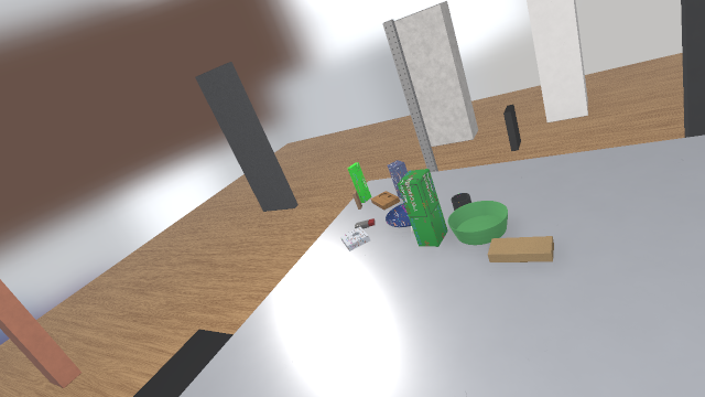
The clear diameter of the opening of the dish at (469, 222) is 13 cm.
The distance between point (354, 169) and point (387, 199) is 15 cm.
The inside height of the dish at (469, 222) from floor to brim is 4 cm.
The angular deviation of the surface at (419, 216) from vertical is 0°.
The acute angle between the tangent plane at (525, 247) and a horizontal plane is 1°.
